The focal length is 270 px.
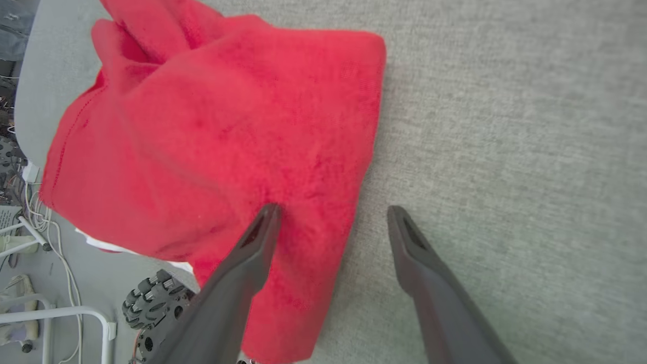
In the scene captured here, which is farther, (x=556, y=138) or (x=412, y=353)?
(x=412, y=353)

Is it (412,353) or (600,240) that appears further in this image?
(412,353)

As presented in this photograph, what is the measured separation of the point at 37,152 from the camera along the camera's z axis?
0.31 metres

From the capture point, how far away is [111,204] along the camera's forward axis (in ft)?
0.47

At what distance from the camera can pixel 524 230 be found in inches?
3.60

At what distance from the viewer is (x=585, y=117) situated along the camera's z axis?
0.08 meters

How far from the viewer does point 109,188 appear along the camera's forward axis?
144 mm

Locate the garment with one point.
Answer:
[219,128]

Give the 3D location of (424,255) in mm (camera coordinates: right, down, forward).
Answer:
(30, 22, 80)

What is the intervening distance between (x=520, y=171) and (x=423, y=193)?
0.109 ft

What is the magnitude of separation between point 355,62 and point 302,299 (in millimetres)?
97

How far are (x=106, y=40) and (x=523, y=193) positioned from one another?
0.21m

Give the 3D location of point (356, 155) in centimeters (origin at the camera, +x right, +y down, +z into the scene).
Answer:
(1.2, -1.0, 10.0)

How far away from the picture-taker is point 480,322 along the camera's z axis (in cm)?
6.1

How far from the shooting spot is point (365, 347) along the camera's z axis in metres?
0.12

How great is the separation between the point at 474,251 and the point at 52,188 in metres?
0.25

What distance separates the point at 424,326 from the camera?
0.07m
